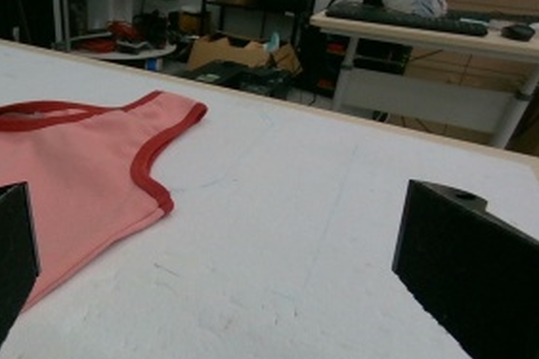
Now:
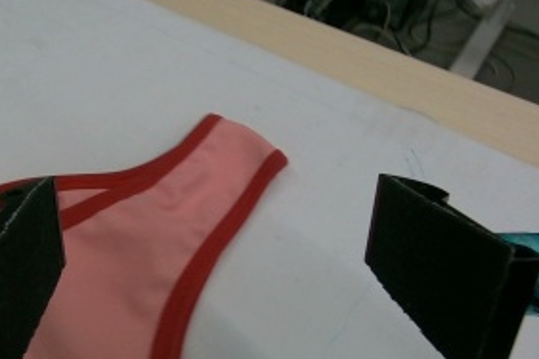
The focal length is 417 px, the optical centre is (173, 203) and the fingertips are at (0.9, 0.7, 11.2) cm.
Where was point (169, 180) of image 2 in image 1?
[133, 111]
